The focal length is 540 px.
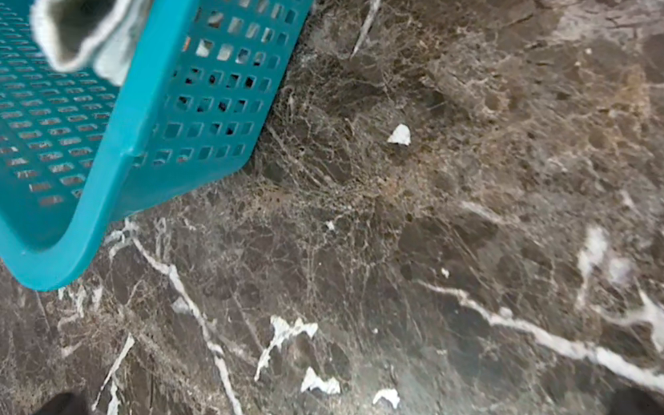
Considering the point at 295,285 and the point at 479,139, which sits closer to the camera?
the point at 479,139

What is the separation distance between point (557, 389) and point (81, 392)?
28.7 centimetres

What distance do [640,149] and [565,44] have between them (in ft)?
0.142

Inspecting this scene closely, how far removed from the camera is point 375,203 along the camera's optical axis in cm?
23.8

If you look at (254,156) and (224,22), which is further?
(254,156)

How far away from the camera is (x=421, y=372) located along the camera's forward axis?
229 mm

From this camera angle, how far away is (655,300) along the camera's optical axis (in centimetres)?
18.1

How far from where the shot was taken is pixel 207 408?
297mm

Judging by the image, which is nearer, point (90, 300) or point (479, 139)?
point (479, 139)

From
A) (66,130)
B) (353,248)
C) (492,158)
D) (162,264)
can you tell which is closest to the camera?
(492,158)

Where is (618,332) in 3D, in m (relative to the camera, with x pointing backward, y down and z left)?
(-0.188, 0.038, -0.097)

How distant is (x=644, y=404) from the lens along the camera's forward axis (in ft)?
0.297

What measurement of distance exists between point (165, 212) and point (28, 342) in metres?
0.160

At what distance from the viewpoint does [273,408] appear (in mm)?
273

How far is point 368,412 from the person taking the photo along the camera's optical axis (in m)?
0.244

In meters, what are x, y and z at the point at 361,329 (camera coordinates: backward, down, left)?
(-0.244, 0.047, -0.013)

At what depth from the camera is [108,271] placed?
13.55 inches

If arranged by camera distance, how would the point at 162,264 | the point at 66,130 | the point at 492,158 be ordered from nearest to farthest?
the point at 492,158 → the point at 66,130 → the point at 162,264

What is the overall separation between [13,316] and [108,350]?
0.361 ft

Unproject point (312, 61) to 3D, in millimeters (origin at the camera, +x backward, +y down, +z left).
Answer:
(-255, -67, 9)

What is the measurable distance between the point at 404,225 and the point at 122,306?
0.192 m

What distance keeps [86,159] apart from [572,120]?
20.9cm

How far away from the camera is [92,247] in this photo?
179 mm
